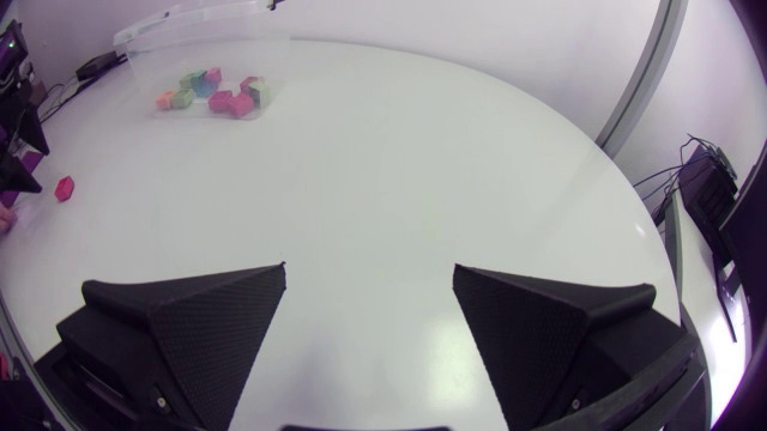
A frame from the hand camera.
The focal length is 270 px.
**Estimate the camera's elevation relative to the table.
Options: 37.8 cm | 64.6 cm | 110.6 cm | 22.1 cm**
22.1 cm

